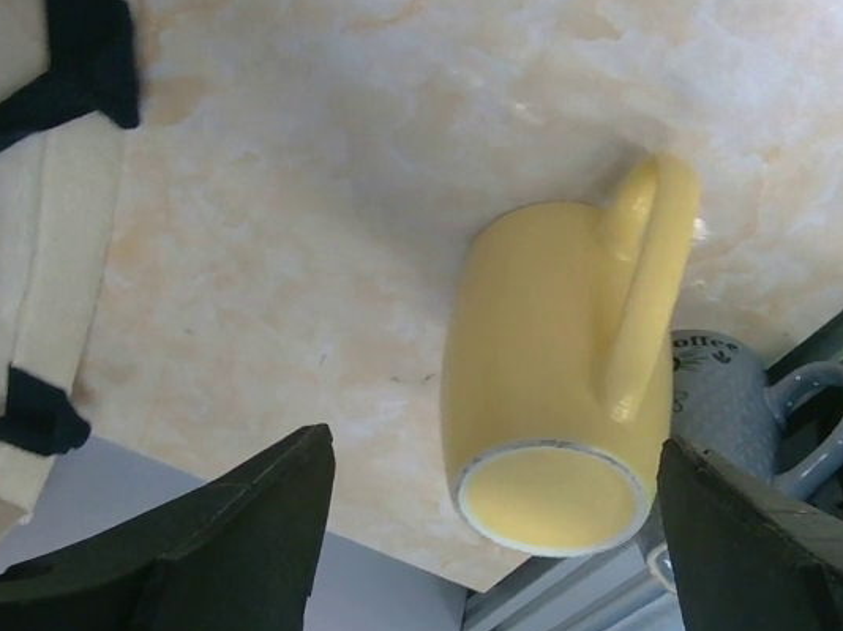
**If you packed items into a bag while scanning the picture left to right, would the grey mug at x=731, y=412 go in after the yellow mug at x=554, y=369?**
yes

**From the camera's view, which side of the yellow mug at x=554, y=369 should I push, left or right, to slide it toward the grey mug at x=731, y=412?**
left

